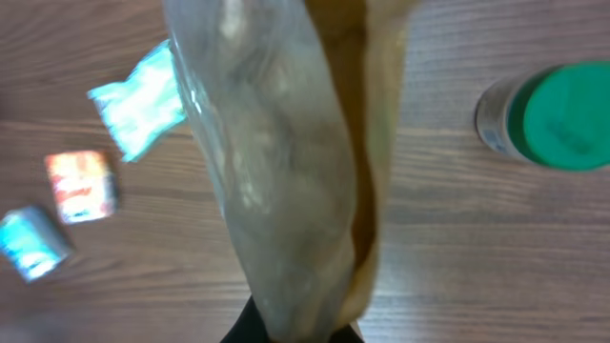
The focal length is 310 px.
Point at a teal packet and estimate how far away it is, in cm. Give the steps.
Location: (138, 104)
Edges: (129, 76), (166, 131)
Apparent size = √((166 - 129)² + (131 - 76)²) = 66 px
True size ≈ 6.1 cm
Distance = focal length × true size / apparent size = 310 × 6.1 / 66 = 28.7 cm
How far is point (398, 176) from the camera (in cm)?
29.1
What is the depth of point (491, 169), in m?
0.275
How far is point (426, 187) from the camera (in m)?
0.288
